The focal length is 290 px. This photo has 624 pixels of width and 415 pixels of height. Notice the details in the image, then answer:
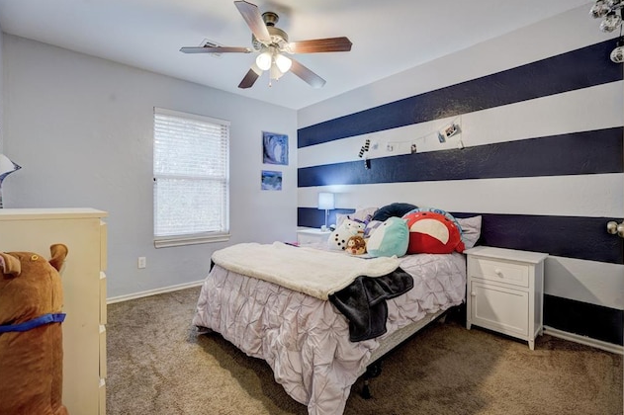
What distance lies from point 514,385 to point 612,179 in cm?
163

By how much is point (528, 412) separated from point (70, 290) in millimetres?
2213

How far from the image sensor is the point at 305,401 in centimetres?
139

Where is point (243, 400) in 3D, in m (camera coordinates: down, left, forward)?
(1.05, 0.37, 1.61)

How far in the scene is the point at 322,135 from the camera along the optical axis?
4371 mm

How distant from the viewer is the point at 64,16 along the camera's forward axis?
2345mm

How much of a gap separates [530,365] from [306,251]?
1.69 meters

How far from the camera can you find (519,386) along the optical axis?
1724 mm

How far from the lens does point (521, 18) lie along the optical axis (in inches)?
94.0

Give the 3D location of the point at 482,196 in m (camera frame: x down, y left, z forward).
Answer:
(-0.11, -1.60, 2.77)

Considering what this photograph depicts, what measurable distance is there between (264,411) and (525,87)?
10.1ft

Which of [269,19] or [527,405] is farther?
[269,19]

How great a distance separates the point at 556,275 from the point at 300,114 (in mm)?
3824

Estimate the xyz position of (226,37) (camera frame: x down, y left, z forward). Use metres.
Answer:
(-1.53, 0.76, 2.62)

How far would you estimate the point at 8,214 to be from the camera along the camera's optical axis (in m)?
1.03

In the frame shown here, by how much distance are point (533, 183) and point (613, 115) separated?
658 mm

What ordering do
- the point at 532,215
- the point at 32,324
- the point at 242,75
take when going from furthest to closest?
the point at 242,75, the point at 532,215, the point at 32,324

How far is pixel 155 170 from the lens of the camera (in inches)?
134

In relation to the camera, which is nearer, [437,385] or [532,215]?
[437,385]

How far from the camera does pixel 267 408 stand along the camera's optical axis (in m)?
1.54

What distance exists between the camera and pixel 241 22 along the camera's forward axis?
2.39 metres

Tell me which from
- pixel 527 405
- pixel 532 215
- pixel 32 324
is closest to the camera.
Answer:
pixel 32 324

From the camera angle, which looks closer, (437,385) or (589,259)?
(437,385)
